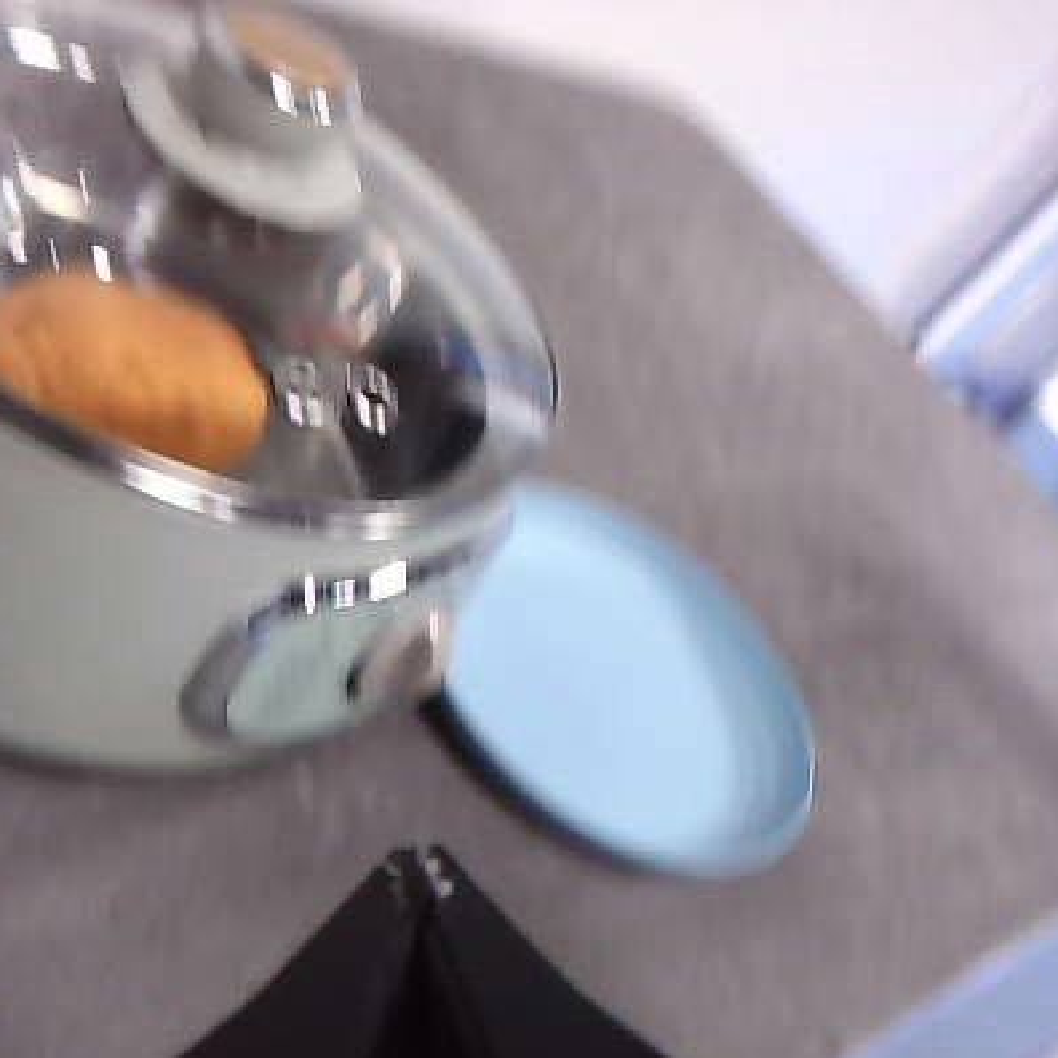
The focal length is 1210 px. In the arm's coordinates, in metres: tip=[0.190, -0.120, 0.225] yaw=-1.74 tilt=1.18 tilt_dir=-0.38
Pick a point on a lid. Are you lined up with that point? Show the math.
Lid: pixel (164, 166)
Going straight down, the gripper lands: below the image
Offset right in the image ~ -0.047 m
Offset up in the image ~ 0.257 m
Image right, in the arm's axes = (cos(yaw), sin(yaw)) = (cos(-1.74), sin(-1.74)) = (-0.168, -0.986)
Image up, in the arm's axes = (-sin(yaw), cos(yaw)) = (0.986, -0.168)
Move = offset right * image right + offset up * image up = -0.047 * (-0.168, -0.986) + 0.257 * (0.986, -0.168) = (0.261, 0.003) m
Target = tip + move = (0.190, -0.120) + (0.261, 0.003) = (0.451, -0.117) m
Length of the move = sqrt(0.261**2 + 0.003**2) = 0.261 m
Lined up (within 0.02 m)? 0.261 >= 0.02, so no
